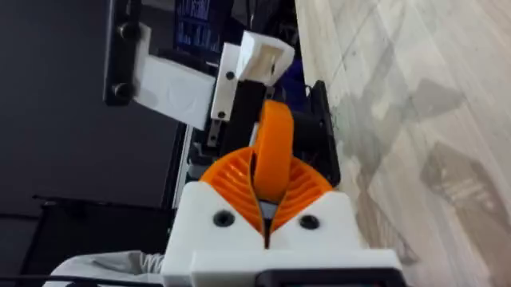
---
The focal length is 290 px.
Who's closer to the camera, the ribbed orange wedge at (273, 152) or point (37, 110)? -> ribbed orange wedge at (273, 152)
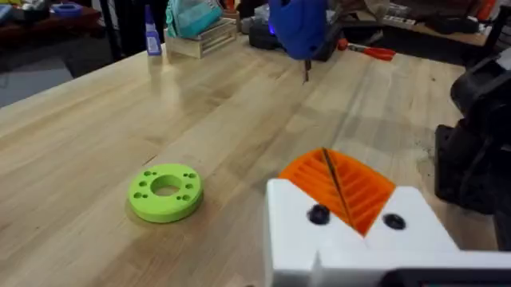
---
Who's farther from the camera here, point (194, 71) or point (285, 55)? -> point (285, 55)
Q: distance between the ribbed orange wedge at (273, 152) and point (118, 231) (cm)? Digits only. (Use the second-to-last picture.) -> 188.9
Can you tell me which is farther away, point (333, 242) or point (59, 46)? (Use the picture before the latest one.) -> point (59, 46)
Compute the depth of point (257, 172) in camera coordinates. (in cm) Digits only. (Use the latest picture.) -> 42.4
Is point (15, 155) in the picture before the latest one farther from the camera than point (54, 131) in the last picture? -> Yes
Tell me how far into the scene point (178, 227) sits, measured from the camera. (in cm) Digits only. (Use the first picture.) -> 13.0
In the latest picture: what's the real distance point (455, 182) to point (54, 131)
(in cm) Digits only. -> 61.8
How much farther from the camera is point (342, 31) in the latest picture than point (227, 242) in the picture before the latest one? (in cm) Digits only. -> 76.4
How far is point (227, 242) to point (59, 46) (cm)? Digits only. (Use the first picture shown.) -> 295.7
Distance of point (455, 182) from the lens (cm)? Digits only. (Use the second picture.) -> 41.4
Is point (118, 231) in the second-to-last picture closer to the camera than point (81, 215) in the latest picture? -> No
